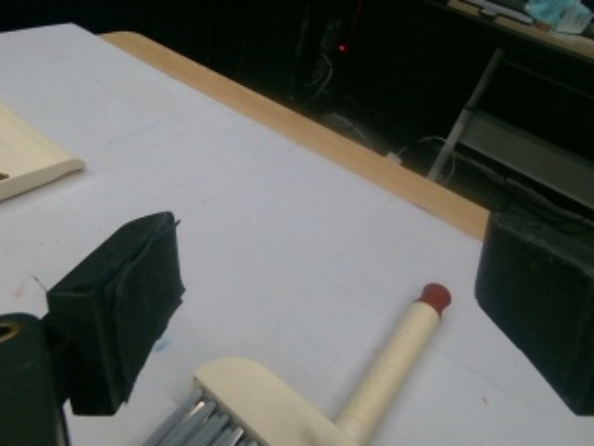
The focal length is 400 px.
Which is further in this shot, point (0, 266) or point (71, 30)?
point (71, 30)

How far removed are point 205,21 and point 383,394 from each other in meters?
1.580

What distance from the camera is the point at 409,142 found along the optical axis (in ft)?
5.868

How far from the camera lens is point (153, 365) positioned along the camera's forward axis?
23.2 centimetres

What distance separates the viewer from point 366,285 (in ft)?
1.033

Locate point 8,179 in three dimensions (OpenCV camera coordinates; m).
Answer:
(-0.211, -0.032, 0.292)

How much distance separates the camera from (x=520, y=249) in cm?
8.3

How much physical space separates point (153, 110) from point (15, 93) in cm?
13.3

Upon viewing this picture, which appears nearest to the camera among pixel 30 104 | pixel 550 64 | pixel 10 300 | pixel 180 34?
pixel 10 300

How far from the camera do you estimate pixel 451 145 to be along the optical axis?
5.068ft

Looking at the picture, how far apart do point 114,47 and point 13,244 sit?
0.363 m

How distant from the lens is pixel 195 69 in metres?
0.584

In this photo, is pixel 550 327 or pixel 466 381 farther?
pixel 466 381

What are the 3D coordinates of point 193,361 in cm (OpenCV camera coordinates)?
(-6.1, 8.2, 23.9)

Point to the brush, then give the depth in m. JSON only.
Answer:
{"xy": [392, 367], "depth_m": 0.243}

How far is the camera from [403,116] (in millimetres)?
1772

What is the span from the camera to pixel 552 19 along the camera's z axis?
1.018 meters

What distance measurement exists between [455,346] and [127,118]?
376 mm
